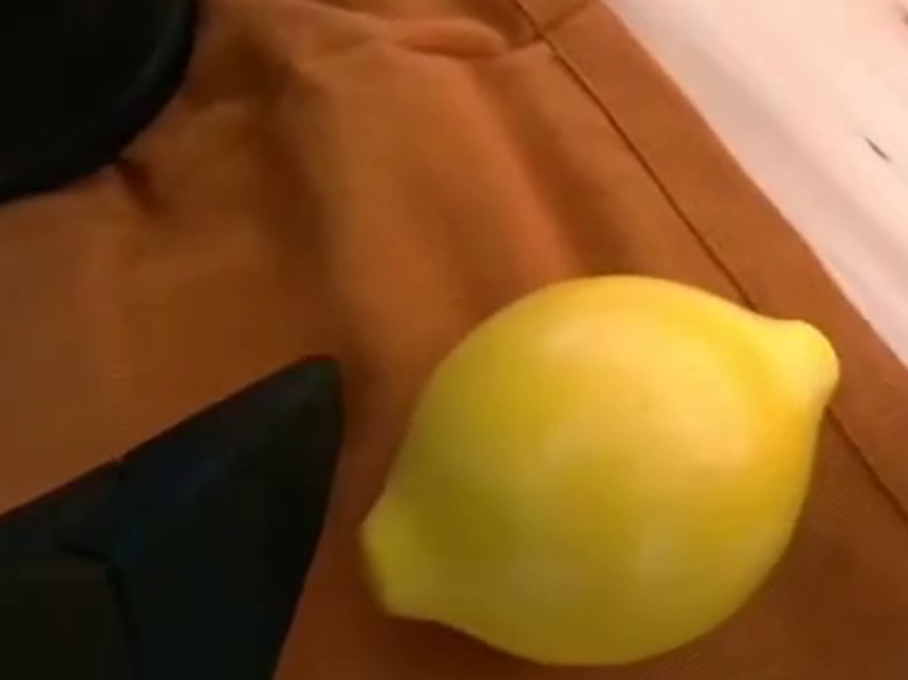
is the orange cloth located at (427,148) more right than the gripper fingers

no

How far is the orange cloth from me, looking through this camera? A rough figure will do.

13 cm

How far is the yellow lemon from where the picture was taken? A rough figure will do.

9 cm

